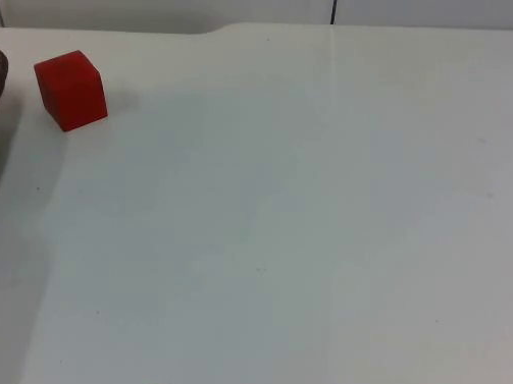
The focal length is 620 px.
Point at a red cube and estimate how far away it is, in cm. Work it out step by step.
Pixel: (69, 81)
Endpoints: (60, 56), (83, 124)
Size in the image = sqrt((83 - 60)^2 + (124 - 56)^2) = 72 px
Real size ≈ 6.6 cm
Distance from the camera = focal length * real size / size in the image = 620 * 6.6 / 72 = 56.8 cm
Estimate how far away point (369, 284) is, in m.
0.481
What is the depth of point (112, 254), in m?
0.506
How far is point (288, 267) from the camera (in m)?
0.494
